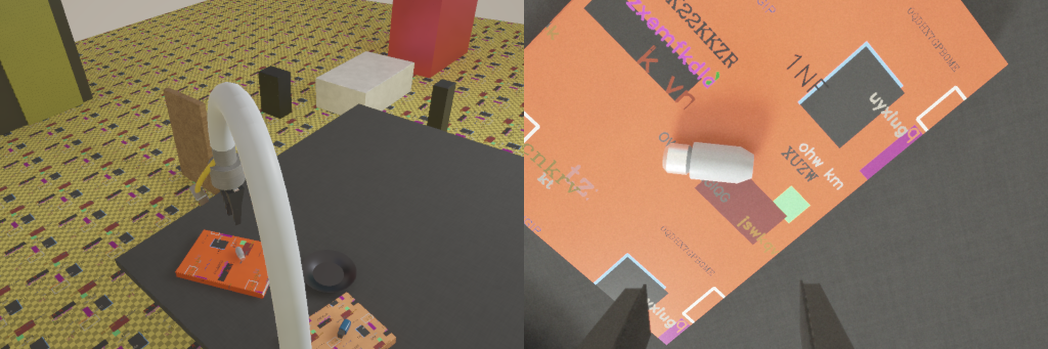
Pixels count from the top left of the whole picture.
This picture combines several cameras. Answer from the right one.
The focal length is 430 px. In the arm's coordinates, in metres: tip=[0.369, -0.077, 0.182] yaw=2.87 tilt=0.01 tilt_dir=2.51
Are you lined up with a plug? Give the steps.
Plug: pixel (709, 162)
Going straight down, the gripper lands at: (736, 173)
Error right in the picture ≈ -0.013 m
Error up in the picture ≈ 0.007 m
Picture right, in the arm's axes = (cos(yaw), sin(yaw)) = (cos(2.87), sin(2.87)) = (-0.963, 0.268)
Picture up, in the arm's axes = (-sin(yaw), cos(yaw)) = (-0.268, -0.963)
Move = error right × picture right + error up × picture up = -0.013 × (-0.963, 0.268) + 0.007 × (-0.268, -0.963) = (0.011, -0.010) m
Goal = tip + move = (0.369, -0.077) + (0.011, -0.010) = (0.380, -0.087) m
Distance to move = √(0.011² + (-0.010)²) = 0.015 m
Lined up (within 0.02 m)? 0.015 < 0.02, so yes
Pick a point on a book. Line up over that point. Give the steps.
Book: pixel (727, 68)
Going straight down, the gripper lands at: (736, 173)
Error right in the picture ≈ -0.004 m
Error up in the picture ≈ 0.050 m
Picture right, in the arm's axes = (cos(yaw), sin(yaw)) = (cos(2.87), sin(2.87)) = (-0.963, 0.268)
Picture up, in the arm's axes = (-sin(yaw), cos(yaw)) = (-0.268, -0.963)
Move = error right × picture right + error up × picture up = -0.004 × (-0.963, 0.268) + 0.050 × (-0.268, -0.963) = (-0.010, -0.049) m
Goal = tip + move = (0.369, -0.077) + (-0.010, -0.049) = (0.359, -0.126) m
Distance to move = √((-0.010)² + (-0.049)²) = 0.050 m
Lined up to begin with (within 0.02 m)? 0.050 ≥ 0.02, so no
